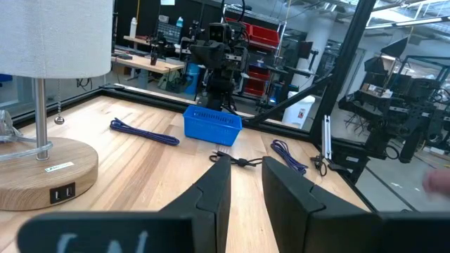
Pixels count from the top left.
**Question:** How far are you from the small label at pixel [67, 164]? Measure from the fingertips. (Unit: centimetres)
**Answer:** The small label at pixel [67, 164] is 32.2 centimeters away.

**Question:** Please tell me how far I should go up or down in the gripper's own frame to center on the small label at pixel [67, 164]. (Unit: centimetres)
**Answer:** The up/down move of the end effector in its own frame that lines it up with the small label at pixel [67, 164] is 10.4 centimeters down.

